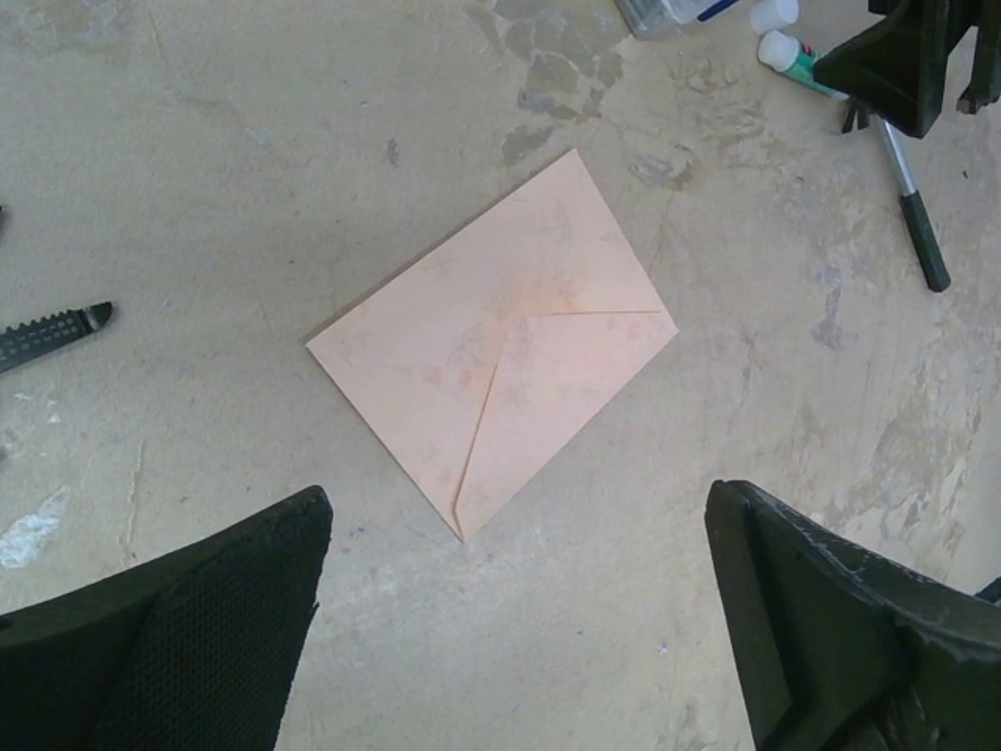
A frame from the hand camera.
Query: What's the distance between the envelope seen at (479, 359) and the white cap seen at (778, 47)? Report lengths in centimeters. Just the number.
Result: 26
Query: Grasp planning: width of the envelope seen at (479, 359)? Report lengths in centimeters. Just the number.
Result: 11
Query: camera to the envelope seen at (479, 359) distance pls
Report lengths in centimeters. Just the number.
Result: 31
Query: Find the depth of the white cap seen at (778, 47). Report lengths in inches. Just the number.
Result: 16
